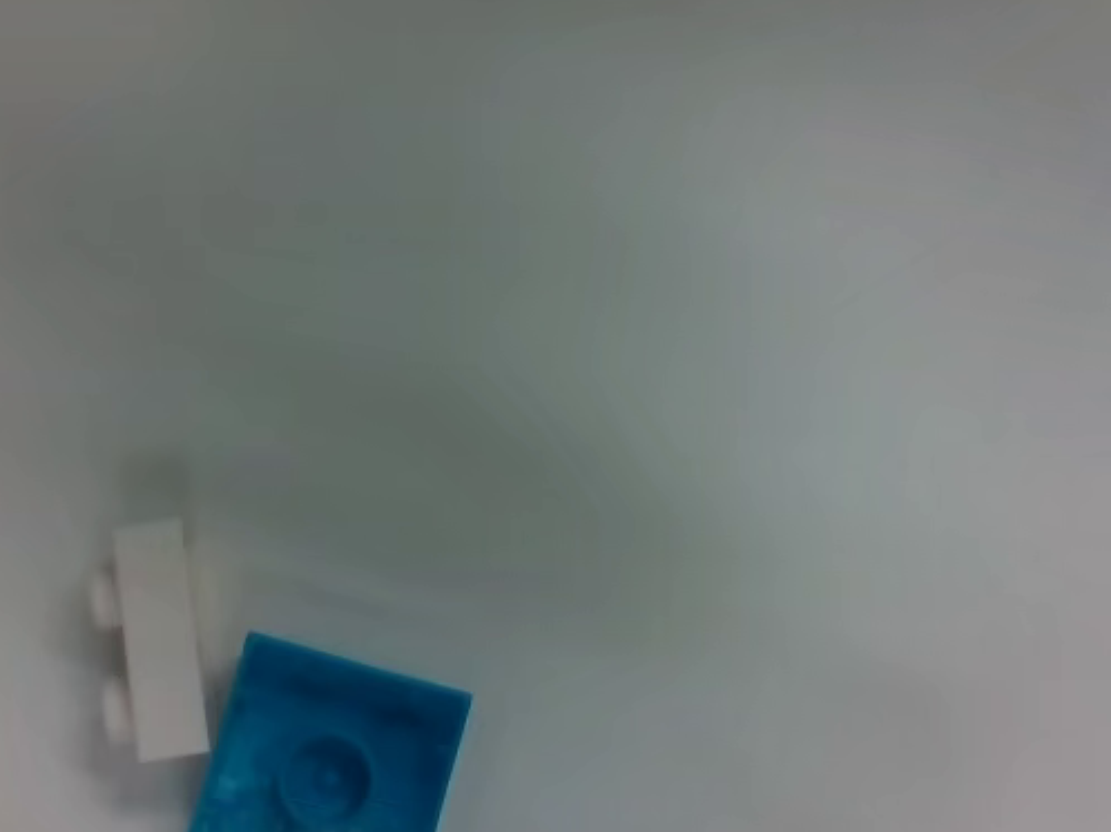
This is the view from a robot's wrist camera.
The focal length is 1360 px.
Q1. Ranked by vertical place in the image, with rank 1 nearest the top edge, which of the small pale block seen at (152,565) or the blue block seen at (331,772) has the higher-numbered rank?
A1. the blue block

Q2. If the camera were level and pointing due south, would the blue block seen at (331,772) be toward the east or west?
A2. east

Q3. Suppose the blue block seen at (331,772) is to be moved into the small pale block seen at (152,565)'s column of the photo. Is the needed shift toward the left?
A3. yes

